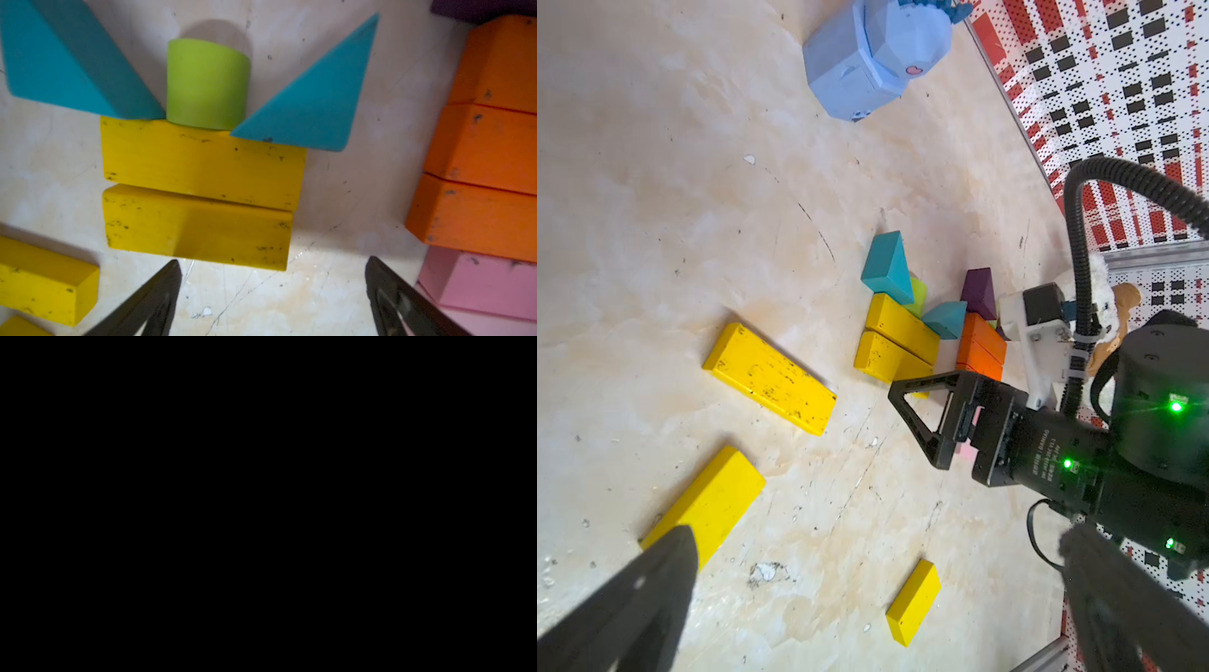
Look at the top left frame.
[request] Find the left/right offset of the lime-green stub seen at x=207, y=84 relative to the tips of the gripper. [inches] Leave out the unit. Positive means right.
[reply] -1.0
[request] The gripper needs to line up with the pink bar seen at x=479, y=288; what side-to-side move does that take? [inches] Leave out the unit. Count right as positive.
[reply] 4.0
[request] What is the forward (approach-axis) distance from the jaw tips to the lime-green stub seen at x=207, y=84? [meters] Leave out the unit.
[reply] 0.018
